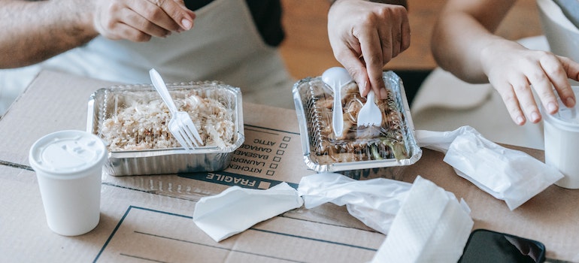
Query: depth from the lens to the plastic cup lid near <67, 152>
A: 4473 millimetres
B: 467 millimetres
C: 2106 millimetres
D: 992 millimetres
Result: D
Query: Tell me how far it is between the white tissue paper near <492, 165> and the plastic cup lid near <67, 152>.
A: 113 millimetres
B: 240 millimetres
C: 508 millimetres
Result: C
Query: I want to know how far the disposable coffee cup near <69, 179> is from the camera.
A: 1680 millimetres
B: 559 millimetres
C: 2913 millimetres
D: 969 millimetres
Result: D
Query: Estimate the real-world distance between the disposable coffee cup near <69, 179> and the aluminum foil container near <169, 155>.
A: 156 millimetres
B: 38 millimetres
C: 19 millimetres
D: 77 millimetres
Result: A
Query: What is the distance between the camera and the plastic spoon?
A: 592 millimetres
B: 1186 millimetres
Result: B
